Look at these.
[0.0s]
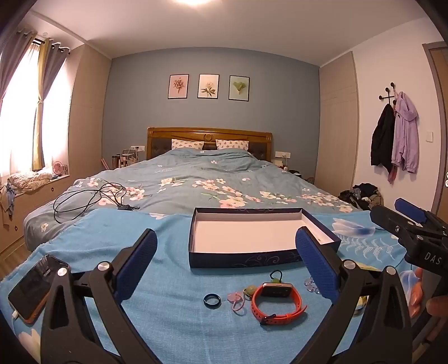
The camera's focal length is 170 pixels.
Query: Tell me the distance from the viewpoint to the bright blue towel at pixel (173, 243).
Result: around 31.1 cm
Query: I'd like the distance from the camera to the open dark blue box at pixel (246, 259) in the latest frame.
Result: around 25.7 cm
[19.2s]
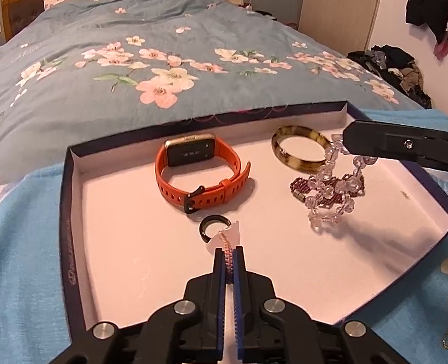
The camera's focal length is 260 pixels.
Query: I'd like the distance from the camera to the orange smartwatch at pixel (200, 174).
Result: around 21.3 cm
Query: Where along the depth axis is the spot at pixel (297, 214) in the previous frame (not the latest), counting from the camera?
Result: around 45.3 cm
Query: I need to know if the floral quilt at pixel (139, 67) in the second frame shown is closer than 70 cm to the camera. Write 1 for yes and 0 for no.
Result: 1
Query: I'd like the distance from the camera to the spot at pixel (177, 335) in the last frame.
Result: around 6.5 cm
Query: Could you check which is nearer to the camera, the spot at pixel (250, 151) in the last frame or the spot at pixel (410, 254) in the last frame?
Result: the spot at pixel (410, 254) in the last frame
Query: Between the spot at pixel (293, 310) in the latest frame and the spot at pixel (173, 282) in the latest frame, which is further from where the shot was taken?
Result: the spot at pixel (173, 282) in the latest frame
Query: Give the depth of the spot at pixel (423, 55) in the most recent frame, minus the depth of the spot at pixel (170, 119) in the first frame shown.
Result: -118.1 cm
